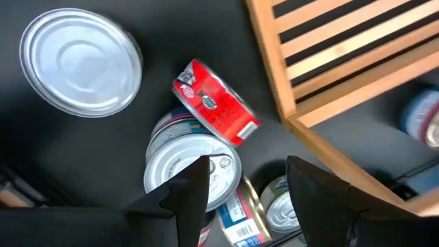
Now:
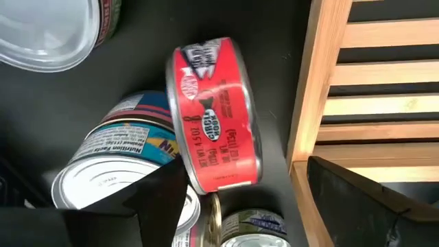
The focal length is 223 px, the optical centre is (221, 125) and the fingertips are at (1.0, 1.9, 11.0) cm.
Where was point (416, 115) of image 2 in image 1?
[350, 54]
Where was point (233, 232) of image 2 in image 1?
[272, 198]
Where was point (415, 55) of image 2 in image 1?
[324, 20]
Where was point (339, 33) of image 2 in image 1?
[274, 25]
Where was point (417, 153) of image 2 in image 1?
[363, 79]
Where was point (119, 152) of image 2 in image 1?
[179, 135]
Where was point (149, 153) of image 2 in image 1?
[196, 131]
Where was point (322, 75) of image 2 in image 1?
[276, 54]
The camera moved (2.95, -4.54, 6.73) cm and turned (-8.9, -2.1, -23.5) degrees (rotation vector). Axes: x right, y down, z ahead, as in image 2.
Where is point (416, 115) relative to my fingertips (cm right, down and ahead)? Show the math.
Match in image 1: (350, 54)
Lens distortion: small
Without the rotation = (350, 54) rotated by (8.9, 2.1, 23.5) degrees = (393, 77)
Parallax in y = 77 − 115 = -38 px
Pixels from centre = 77 − 125 = -48 px
Depth = (focal length × move down − pixels from centre × move ahead) ÷ parallax = (223 × (-4.54) − (-48) × 6.73) ÷ (-38) = (-1012.42 − (-323.04)) ÷ (-38) = -689.38 ÷ (-38) = 18.1 cm
Right of the camera ≈ 16.1 cm
Down from the camera ≈ -0.8 cm
Offset = (right, down, depth) − fingertips = (16.1, -0.8, 18.1) − (1.0, 1.9, 11.0) = (15.1, -2.7, 7.1) cm
Between the fingers? no
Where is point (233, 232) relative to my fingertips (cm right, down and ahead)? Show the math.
Match in image 1: (272, 198)
Lens distortion: small
Without the rotation = (272, 198) rotated by (8.9, 2.1, 23.5) degrees = (253, 178)
Parallax in y = 178 − 232 = -54 px
Pixels from centre = 178 − 125 = 53 px
Depth = (focal length × move down − pixels from centre × move ahead) ÷ parallax = (223 × (-4.54) − 53 × 6.73) ÷ (-54) = (-1012.42 − 356.69) ÷ (-54) = -1369.11 ÷ (-54) = 25.4 cm
Right of the camera = (x − centre x) × depth ÷ focal length = (233 − 221) × 25.4 ÷ 223 = 1.4 cm
Down from the camera = (y − centre y) × depth ÷ focal length = (232 − 125) × 25.4 ÷ 223 = 12.2 cm
Offset = (right, down, depth) − fingertips = (1.4, 12.2, 25.4) − (1.0, 1.9, 11.0) = (0.4, 10.3, 14.4) cm
Between the fingers? no
